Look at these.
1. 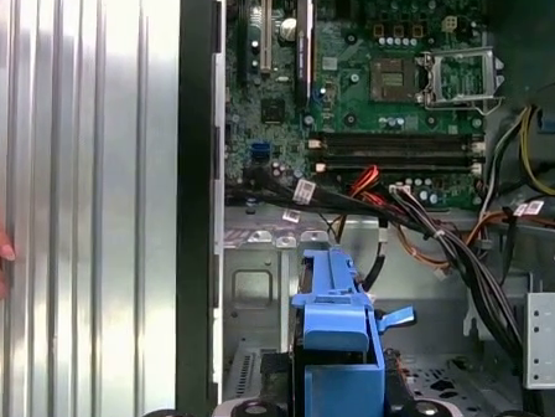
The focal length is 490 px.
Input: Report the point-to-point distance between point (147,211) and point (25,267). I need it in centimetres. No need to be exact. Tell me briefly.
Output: 12cm or so.
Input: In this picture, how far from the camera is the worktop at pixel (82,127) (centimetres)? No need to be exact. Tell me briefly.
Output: I'd say 46cm.
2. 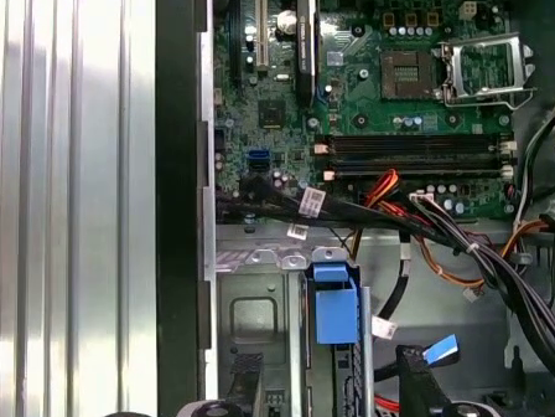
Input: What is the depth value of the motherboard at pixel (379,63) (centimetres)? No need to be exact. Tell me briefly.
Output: Somewhere near 39cm.
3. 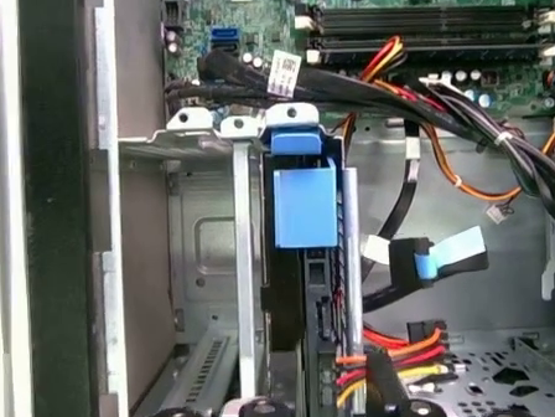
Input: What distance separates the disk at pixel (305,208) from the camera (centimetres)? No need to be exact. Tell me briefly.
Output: I'd estimate 17cm.
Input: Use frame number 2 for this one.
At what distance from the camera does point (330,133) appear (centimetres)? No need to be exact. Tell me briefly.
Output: 39cm, roughly.
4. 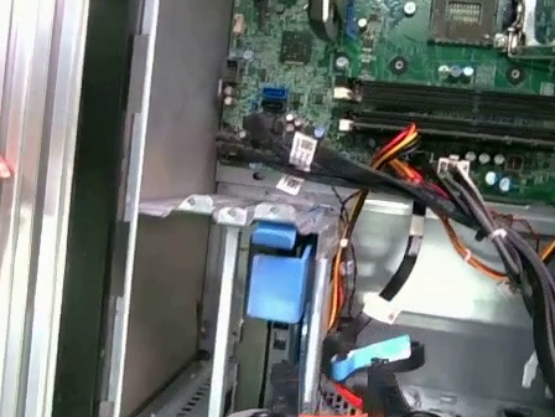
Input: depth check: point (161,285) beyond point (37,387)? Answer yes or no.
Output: no
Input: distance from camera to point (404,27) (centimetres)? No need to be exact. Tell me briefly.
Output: About 32cm.
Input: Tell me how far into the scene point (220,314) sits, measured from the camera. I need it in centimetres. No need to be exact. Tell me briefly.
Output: It's about 21cm away.
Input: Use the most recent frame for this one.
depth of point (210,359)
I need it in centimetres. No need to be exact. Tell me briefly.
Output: The camera is 35cm from point (210,359).
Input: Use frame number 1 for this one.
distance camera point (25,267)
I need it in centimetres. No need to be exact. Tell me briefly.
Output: Point (25,267) sits about 47cm away.
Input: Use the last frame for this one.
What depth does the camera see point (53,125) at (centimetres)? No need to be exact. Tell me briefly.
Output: It's 40cm away.
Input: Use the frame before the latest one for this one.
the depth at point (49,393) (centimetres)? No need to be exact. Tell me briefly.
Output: Somewhere near 15cm.
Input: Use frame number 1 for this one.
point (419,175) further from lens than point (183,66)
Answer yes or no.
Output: yes
